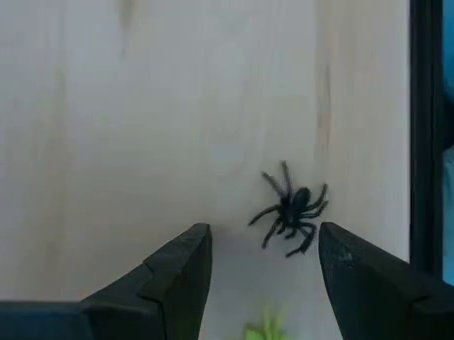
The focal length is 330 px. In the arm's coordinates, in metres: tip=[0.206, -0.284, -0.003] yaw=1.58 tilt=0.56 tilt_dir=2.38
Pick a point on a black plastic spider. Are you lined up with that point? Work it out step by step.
Black plastic spider: at (293, 206)
Spot straight below the gripper: (249, 234)
Error right in the image ~ 0.019 m
Error up in the image ~ 0.011 m
Image right, in the arm's axes = (cos(yaw), sin(yaw)) = (cos(1.58), sin(1.58)) = (-0.009, 1.000)
Image up, in the arm's axes = (-sin(yaw), cos(yaw)) = (-1.000, -0.009)
Move = error right * image right + error up * image up = 0.019 * (-0.009, 1.000) + 0.011 * (-1.000, -0.009) = (-0.011, 0.019) m
Target = tip + move = (0.206, -0.284) + (-0.011, 0.019) = (0.195, -0.265) m
Distance to move = sqrt((-0.011)**2 + 0.019**2) = 0.022 m
Lined up (within 0.02 m)? 0.022 >= 0.02, so no
